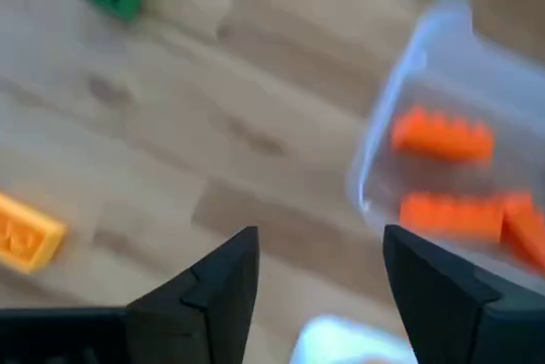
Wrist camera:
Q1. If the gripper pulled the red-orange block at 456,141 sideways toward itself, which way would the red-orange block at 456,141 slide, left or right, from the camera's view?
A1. left

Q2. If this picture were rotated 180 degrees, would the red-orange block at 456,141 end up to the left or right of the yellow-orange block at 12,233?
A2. left

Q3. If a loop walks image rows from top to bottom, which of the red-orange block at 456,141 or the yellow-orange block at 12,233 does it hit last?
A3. the yellow-orange block

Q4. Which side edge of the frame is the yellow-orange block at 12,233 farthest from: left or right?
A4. right

